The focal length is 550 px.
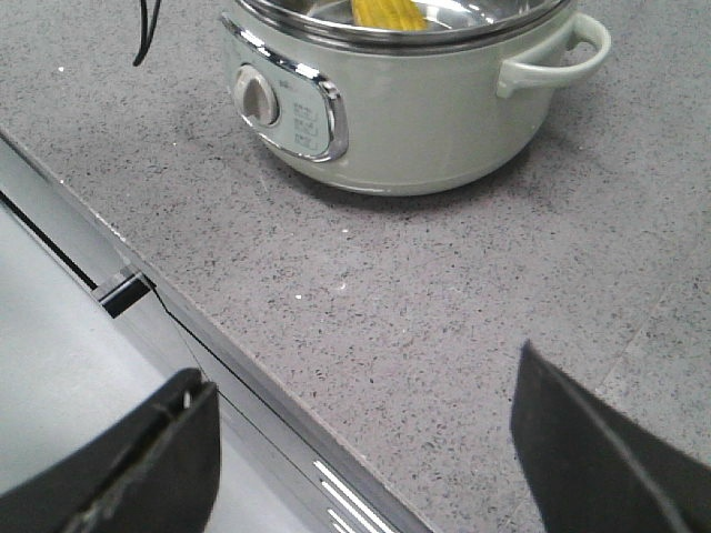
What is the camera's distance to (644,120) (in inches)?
18.04

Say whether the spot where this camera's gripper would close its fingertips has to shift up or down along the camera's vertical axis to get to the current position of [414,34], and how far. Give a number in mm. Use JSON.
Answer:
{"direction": "up", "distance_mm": 147}

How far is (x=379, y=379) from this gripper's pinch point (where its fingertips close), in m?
0.216

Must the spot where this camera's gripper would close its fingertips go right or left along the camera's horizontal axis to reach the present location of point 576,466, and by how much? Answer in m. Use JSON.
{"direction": "right", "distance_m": 0.032}

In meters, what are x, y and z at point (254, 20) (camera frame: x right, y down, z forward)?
(-0.057, -0.136, 0.321)

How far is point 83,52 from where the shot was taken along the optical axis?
52.1 centimetres

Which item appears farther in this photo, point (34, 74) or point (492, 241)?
point (34, 74)

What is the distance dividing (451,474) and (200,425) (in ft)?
0.741

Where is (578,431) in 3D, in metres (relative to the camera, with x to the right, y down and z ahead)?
(0.035, 0.028, 0.086)

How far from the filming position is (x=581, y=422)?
0.281 ft

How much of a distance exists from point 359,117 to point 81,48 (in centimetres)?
34.9

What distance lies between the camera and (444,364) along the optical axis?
0.333 meters

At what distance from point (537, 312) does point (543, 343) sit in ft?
0.072

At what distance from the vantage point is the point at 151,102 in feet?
1.570

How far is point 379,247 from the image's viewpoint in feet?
1.263

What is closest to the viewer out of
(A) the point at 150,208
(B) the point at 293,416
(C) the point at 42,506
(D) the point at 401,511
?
(C) the point at 42,506

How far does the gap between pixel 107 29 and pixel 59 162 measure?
0.602 feet

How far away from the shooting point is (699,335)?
342mm

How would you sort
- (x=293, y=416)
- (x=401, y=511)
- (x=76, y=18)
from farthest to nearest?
(x=76, y=18)
(x=293, y=416)
(x=401, y=511)

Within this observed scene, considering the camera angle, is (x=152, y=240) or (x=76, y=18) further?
(x=76, y=18)

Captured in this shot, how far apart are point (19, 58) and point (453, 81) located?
1.419 ft

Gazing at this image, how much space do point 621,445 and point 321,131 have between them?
284 mm

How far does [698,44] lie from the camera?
0.518m

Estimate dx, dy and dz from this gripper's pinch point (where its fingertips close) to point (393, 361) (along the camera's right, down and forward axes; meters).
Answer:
(0.023, 0.034, 0.218)

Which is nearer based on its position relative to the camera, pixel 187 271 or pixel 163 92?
pixel 187 271

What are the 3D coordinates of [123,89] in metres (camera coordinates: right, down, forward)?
(-0.202, -0.146, 0.489)

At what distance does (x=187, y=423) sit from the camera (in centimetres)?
9.7
